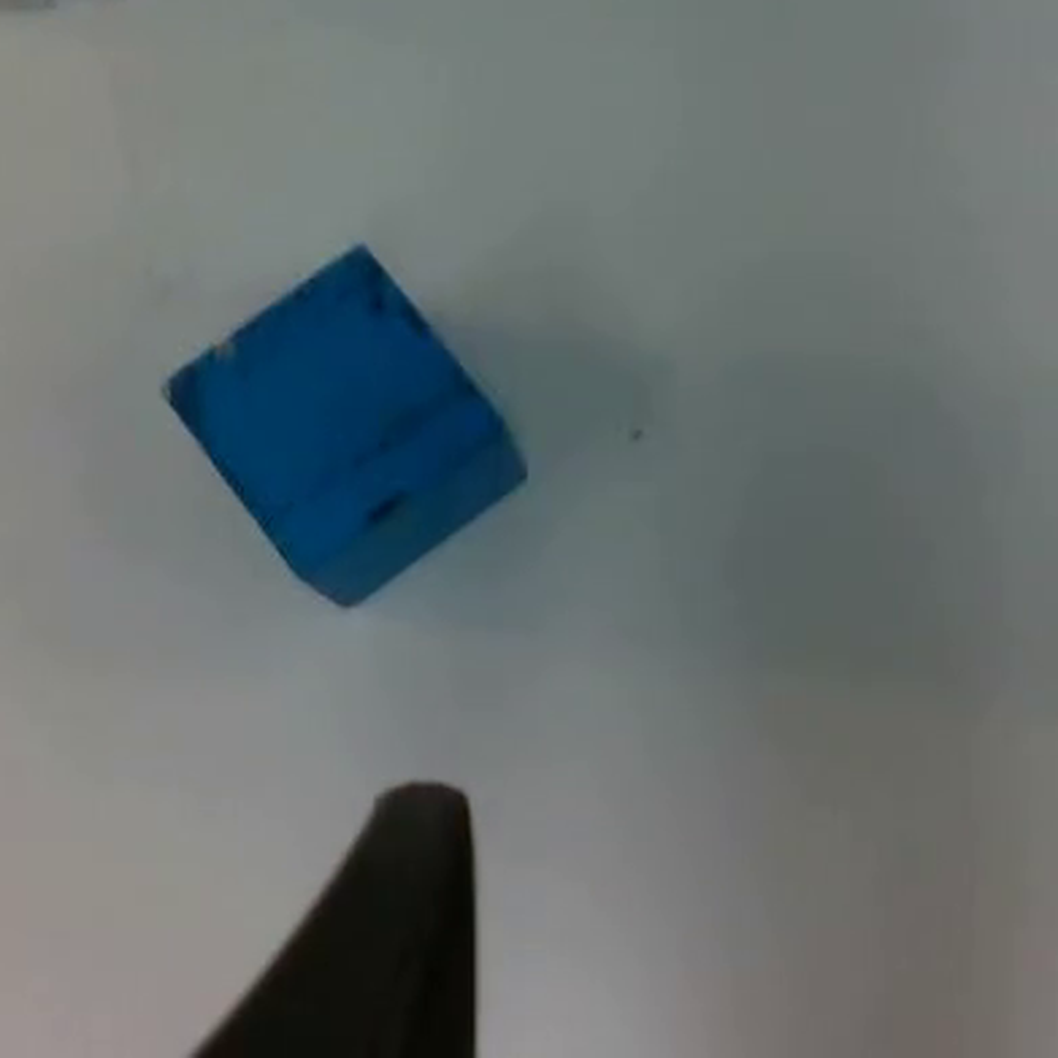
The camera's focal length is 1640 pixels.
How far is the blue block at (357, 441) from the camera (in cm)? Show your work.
Actual span ~ 6.0 cm
Opposite edges: (263, 315), (435, 545)
Span in the image = sqrt((435 - 263)**2 + (545 - 315)**2) = 287 px
Depth = focal length * actual span / span in the image = 1640 * 6.0 / 287 = 34.3 cm
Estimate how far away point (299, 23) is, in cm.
39.2
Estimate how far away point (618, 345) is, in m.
0.36
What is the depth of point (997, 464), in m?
0.35
